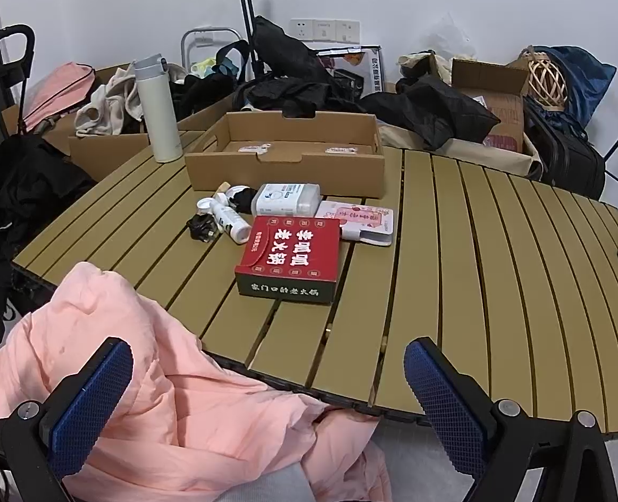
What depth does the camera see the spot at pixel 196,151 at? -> The distance from the camera to the spot at pixel 196,151 is 51.1 cm.
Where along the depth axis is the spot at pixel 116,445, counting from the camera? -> Seen from the camera, the spot at pixel 116,445 lies at a depth of 16.2 cm.
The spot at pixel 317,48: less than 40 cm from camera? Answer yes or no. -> No.
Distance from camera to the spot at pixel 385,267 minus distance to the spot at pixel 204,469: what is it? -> Compared with the spot at pixel 204,469, the spot at pixel 385,267 is farther from the lens by 22.0 cm.
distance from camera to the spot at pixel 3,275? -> In camera coordinates, the spot at pixel 3,275 has a depth of 60.7 cm.
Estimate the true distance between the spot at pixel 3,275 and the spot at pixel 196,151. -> A straight line from the spot at pixel 3,275 to the spot at pixel 196,151 would be 69.6 cm long.
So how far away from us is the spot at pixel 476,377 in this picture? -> The range from the camera to the spot at pixel 476,377 is 27.2 cm.
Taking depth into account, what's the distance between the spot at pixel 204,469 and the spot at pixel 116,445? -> In the real scene, the spot at pixel 204,469 and the spot at pixel 116,445 are separated by 6.3 cm, point to point.
